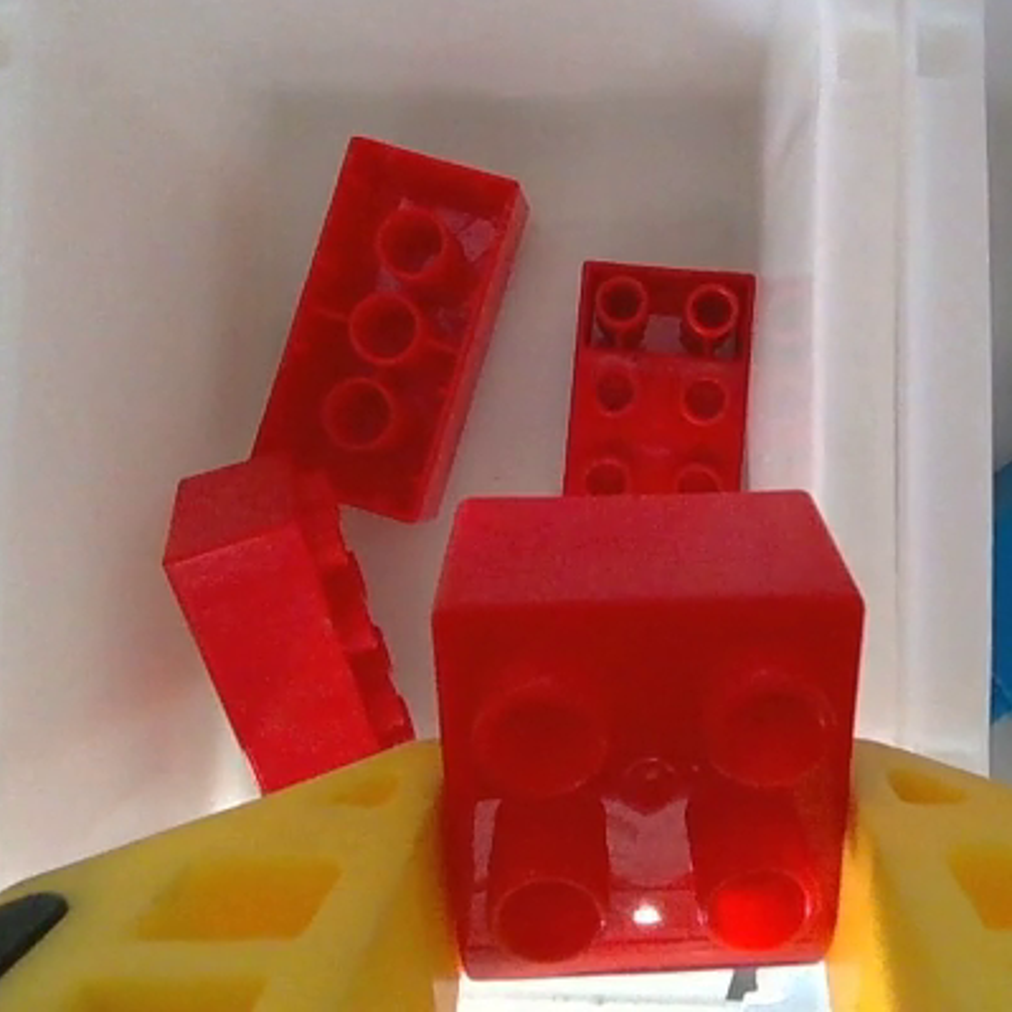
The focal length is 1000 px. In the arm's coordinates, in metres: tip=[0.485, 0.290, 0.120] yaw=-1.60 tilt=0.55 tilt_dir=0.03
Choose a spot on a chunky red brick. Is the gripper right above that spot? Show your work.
Chunky red brick: at (648, 721)
Spot straight below the gripper: (643, 791)
Error right in the picture ≈ 0.002 m
Error up in the picture ≈ 0.010 m
Picture right, in the arm's axes = (cos(yaw), sin(yaw)) = (cos(-1.60), sin(-1.60)) = (-0.029, -1.000)
Picture up, in the arm's axes = (-sin(yaw), cos(yaw)) = (1.000, -0.029)
Move = error right · picture right + error up · picture up = 0.002 · (-0.029, -1.000) + 0.010 · (1.000, -0.029) = (0.010, -0.002) m
Goal = tip + move = (0.485, 0.290) + (0.010, -0.002) = (0.495, 0.288) m
Distance to move = √(0.010² + (-0.002)²) = 0.010 m
Lined up (within 0.02 m)? 0.010 < 0.02, so yes
